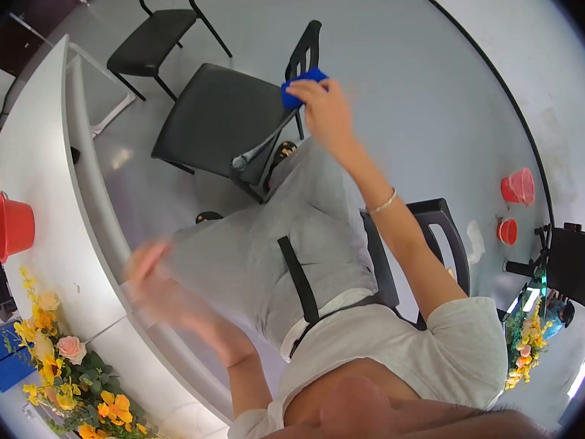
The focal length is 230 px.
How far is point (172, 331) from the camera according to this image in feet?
1.561

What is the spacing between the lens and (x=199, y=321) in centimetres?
22.6

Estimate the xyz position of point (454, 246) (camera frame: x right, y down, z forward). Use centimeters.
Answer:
(34.1, 5.5, 38.0)

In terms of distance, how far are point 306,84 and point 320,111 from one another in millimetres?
61

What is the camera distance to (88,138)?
0.472 metres

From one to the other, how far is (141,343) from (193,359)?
198 mm

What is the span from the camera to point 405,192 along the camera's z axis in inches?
61.40

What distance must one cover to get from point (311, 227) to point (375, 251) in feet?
0.763

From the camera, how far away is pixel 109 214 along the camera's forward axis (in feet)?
1.567

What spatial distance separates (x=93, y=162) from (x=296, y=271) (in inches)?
27.49

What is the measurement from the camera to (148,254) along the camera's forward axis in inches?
6.62

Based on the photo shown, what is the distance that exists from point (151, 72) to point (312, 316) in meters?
1.018

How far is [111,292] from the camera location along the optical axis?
1.120 ft

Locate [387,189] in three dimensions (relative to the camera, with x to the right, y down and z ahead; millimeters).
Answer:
(152, -48, 336)

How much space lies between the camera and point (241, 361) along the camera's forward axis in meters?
0.354

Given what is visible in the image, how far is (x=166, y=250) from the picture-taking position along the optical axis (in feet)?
0.584

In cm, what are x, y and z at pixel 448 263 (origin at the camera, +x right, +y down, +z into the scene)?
(34.9, 9.6, 40.9)
